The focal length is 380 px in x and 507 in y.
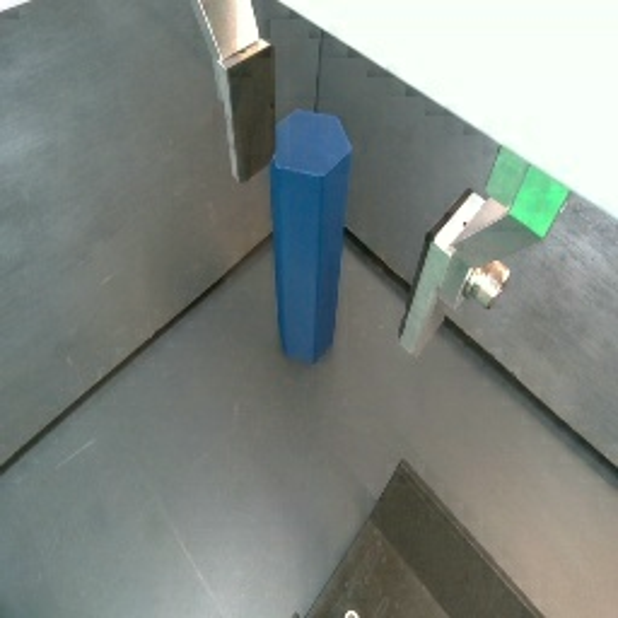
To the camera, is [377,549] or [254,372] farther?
[254,372]

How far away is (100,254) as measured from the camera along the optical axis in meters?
0.30

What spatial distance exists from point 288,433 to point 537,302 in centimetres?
21.3

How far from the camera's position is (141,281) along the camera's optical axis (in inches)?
12.69

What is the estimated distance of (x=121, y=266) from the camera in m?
0.31

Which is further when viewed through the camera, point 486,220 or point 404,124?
point 404,124

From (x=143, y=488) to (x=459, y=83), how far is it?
28.5 cm

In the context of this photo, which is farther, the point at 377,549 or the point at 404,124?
the point at 404,124

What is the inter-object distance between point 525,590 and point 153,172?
14.38 inches

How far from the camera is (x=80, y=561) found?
0.841ft

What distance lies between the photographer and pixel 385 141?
0.36 m

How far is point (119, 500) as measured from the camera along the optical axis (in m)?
0.27

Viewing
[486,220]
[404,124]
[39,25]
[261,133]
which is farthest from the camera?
[404,124]

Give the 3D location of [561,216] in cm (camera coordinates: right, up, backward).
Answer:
(20.3, 5.6, -29.3)

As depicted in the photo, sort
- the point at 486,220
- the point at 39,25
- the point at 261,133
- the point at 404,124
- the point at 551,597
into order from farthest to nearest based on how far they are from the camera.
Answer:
the point at 404,124 → the point at 39,25 → the point at 551,597 → the point at 261,133 → the point at 486,220

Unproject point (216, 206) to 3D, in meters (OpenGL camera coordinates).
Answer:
(-0.080, 0.074, -0.353)

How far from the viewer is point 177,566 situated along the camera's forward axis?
0.837ft

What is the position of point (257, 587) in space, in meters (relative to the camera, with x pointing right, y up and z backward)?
(-0.030, -0.138, -0.249)

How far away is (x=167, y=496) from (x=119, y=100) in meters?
0.24

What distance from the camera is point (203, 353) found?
0.33 meters

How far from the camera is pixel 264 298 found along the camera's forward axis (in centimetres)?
35.8

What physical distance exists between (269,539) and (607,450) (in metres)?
0.25

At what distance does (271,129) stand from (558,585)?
0.930 ft
